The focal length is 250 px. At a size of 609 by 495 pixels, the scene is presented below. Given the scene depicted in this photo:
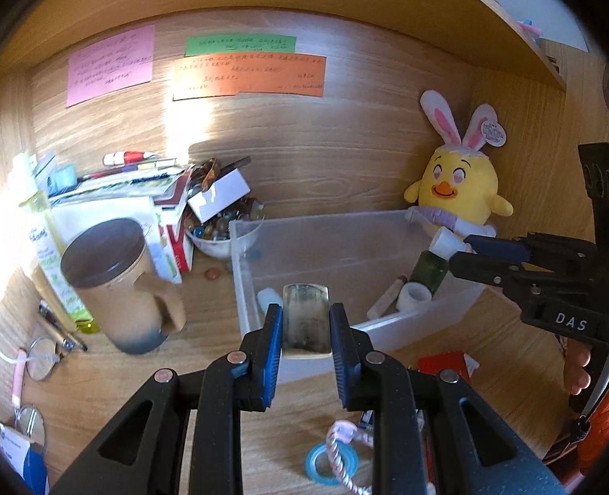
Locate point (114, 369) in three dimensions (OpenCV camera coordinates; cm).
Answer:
(-19.8, 12.5, 17.2)

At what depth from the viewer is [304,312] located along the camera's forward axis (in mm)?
120

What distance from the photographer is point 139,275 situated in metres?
0.16

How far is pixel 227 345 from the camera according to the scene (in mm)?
223

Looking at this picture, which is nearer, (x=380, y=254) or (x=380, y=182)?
(x=380, y=254)

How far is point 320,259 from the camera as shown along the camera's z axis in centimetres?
32.4

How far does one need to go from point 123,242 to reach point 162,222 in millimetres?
75

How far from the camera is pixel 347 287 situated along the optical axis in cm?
30.0

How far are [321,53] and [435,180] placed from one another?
0.887 feet

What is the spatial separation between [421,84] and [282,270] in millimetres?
391

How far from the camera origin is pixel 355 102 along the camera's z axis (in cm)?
32.2

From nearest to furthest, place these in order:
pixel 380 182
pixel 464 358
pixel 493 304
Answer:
pixel 464 358, pixel 493 304, pixel 380 182

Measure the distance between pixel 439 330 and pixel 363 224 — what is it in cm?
16.5

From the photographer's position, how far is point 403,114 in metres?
0.35

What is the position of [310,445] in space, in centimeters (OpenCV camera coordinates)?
(0.5, 15.9, 14.9)

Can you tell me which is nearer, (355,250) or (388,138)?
(355,250)

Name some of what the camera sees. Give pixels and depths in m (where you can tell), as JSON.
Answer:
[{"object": "yellow chick plush", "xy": [458, 191], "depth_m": 0.321}, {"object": "white roll", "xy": [415, 297], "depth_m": 0.260}, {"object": "brown lidded mug", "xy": [120, 287], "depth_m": 0.149}, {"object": "small flat translucent brownish block", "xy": [306, 325], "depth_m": 0.114}, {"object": "clear plastic bin", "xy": [244, 295]}]

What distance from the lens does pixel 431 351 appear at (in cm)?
22.5
